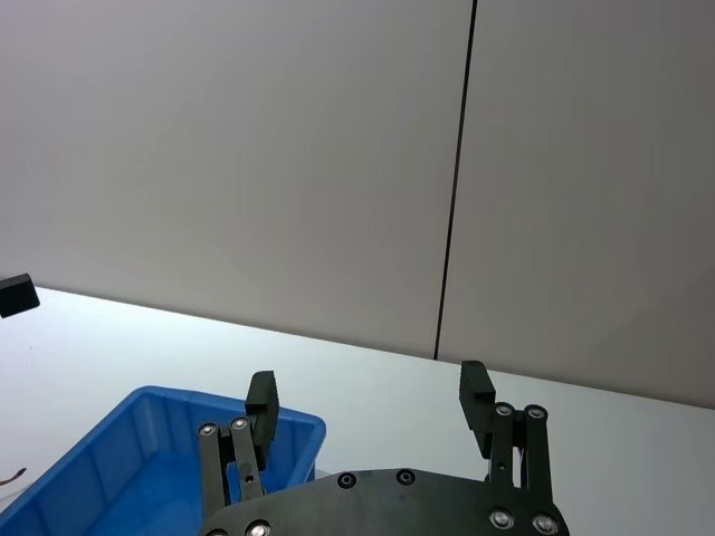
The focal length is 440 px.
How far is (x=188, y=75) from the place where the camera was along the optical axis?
53.3 centimetres

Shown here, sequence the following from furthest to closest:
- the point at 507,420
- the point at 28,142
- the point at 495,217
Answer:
1. the point at 28,142
2. the point at 495,217
3. the point at 507,420

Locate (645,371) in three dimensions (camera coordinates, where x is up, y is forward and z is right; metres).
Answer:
(-0.118, 0.499, 0.332)

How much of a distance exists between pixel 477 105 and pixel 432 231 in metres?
0.145

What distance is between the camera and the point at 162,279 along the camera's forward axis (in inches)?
25.72

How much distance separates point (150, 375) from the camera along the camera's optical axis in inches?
20.62

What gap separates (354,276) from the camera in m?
0.568

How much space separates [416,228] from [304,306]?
19.4 centimetres

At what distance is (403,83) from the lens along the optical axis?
46.5 centimetres

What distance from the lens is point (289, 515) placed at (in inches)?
3.81

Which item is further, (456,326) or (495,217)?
(456,326)

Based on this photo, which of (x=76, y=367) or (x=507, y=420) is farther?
(x=76, y=367)

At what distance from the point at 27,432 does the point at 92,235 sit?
311mm

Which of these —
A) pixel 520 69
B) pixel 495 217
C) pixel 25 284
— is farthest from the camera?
pixel 495 217

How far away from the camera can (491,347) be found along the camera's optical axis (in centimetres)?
54.9

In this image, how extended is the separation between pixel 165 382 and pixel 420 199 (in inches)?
14.42

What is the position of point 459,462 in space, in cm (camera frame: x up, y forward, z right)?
(-18.5, 41.7, 9.9)

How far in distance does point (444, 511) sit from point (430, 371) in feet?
1.520

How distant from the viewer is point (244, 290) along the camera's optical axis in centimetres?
62.3

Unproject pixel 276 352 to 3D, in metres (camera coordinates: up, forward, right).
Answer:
(-0.110, 0.576, -0.103)

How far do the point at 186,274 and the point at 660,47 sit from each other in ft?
2.002

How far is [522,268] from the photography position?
0.500 metres
